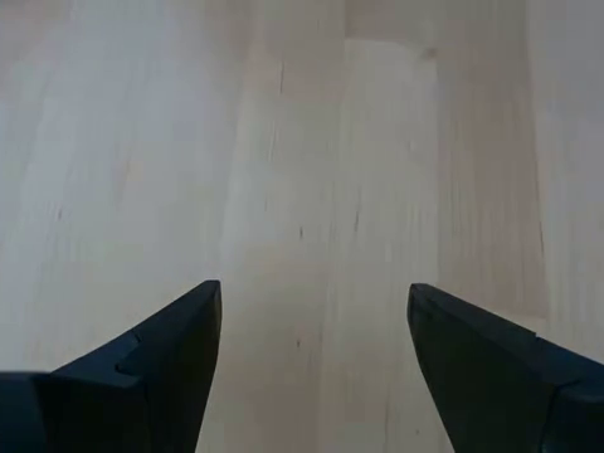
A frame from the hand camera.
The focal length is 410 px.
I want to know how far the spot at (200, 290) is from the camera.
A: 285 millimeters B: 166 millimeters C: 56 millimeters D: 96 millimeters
D: 96 millimeters
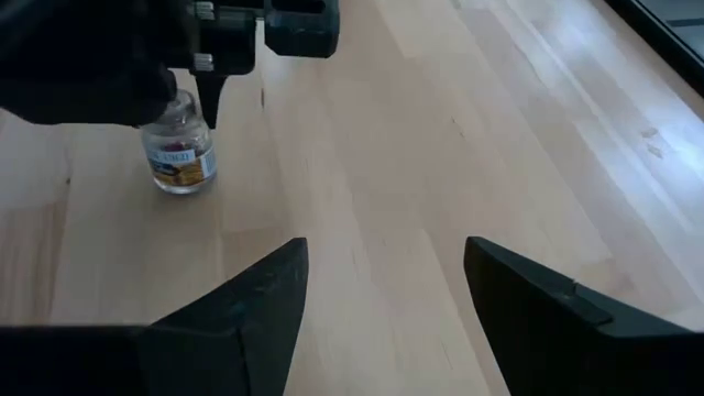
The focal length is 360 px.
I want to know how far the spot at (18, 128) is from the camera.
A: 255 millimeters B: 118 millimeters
A: 255 millimeters
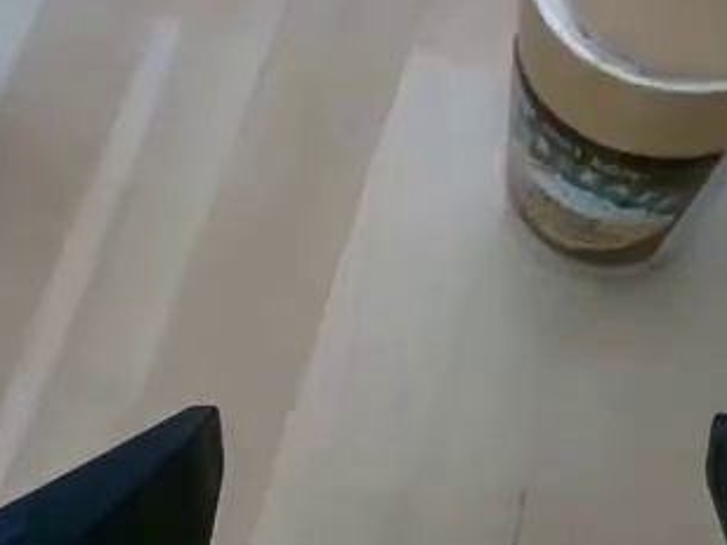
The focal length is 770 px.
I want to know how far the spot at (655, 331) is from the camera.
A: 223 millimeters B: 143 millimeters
A: 223 millimeters
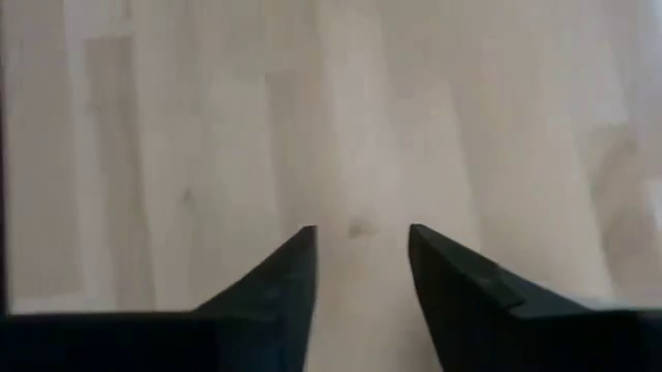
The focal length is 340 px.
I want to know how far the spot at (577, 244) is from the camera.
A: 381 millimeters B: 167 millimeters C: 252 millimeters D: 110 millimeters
C: 252 millimeters
